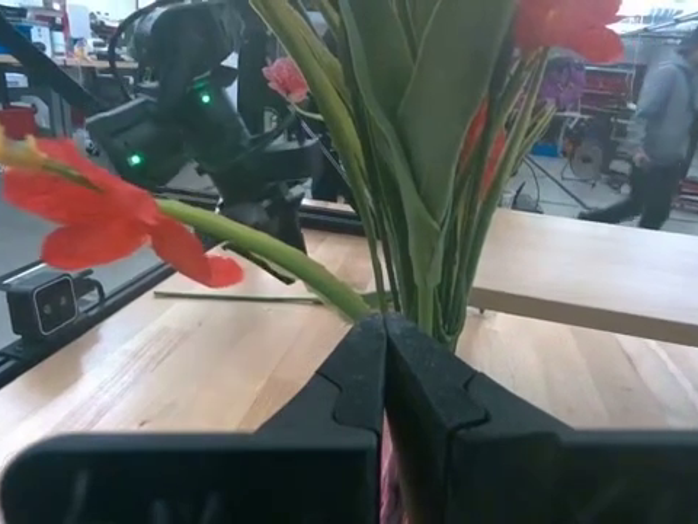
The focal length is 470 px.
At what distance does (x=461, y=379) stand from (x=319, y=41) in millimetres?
90

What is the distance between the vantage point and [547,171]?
4041mm

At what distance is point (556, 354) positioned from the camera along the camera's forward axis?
48.4 cm

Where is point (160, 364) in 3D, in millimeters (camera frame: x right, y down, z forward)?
(-158, 86, 390)

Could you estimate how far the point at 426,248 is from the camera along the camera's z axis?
0.121 m

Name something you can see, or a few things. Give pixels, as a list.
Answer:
- person [669,101]

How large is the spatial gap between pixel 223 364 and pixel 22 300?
0.170 meters

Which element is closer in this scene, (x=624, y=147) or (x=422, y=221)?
(x=422, y=221)

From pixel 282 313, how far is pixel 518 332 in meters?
0.259

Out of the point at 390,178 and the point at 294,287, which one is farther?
the point at 294,287

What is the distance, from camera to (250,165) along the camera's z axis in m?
0.438

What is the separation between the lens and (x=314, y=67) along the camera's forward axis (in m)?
0.118

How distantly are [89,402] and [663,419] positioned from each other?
0.460 meters

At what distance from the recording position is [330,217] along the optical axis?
789 mm

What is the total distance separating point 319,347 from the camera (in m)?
0.445

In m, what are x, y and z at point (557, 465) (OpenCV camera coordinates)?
(0.017, 0.017, 0.039)

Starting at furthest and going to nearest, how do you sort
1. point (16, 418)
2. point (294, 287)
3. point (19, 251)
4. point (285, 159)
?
point (19, 251)
point (294, 287)
point (285, 159)
point (16, 418)

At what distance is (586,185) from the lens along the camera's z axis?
3.968 metres
